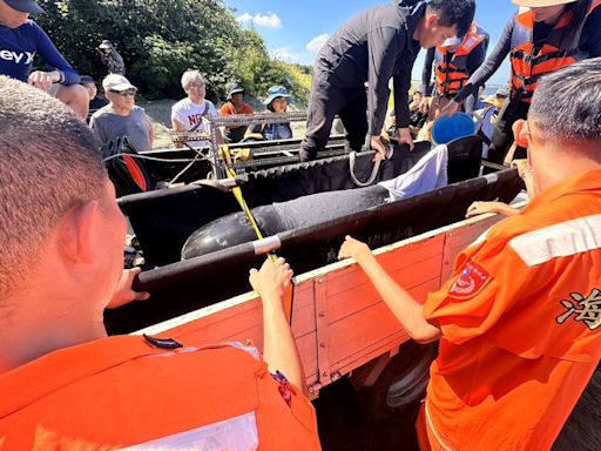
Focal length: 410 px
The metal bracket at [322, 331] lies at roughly 134.8 centimetres from the camera.
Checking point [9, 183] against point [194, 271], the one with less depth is point [9, 183].
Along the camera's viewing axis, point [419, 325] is 114.2 centimetres out.
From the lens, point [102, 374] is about 59.6 centimetres away.
